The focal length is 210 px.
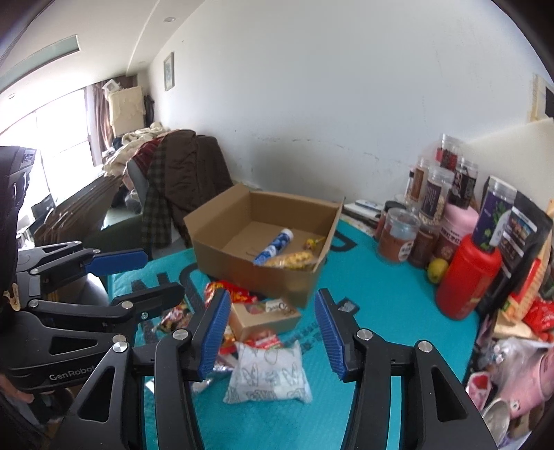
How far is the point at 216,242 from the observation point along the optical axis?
46.1 centimetres

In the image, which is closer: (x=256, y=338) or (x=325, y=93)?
(x=256, y=338)

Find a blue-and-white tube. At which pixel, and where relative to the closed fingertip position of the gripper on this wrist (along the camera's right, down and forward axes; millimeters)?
(274, 246), offset (0, -15, 317)

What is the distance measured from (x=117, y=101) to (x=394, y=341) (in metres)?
3.310

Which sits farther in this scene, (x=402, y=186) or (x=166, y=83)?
(x=166, y=83)

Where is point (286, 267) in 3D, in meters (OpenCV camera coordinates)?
(0.020, 0.049, 0.336)

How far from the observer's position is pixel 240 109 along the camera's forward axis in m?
0.932

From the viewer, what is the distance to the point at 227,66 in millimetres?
858

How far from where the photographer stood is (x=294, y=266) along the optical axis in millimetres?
336

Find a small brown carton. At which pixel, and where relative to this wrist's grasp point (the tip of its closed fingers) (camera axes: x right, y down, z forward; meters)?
(263,318), offset (-0.014, 0.074, 0.140)

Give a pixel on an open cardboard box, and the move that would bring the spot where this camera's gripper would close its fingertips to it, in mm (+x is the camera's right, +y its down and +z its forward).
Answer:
(242, 270), offset (-52, 21, 220)

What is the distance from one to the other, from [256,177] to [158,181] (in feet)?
1.594

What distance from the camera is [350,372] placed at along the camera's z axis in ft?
0.207

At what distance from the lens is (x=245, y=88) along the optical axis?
84.1cm

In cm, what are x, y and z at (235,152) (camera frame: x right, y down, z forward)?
(-21.0, -46.3, 111.0)

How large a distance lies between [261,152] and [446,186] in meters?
0.805

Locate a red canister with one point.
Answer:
(466,280)

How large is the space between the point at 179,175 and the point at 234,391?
826mm

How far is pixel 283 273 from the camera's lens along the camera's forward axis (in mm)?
315

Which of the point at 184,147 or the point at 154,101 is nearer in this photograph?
the point at 184,147

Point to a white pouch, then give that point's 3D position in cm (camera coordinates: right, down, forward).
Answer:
[270, 374], at (-0.3, 16.6, 21.8)

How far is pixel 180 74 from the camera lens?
127.6cm
